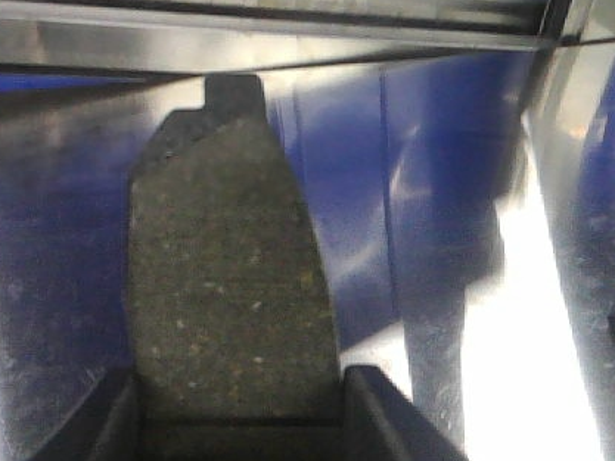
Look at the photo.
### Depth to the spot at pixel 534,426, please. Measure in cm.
37.4cm

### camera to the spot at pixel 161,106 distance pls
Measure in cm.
58.3cm

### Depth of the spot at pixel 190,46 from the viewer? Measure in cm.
61.7cm

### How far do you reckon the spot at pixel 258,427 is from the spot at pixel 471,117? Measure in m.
0.528m

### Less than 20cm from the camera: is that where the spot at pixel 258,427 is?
Yes

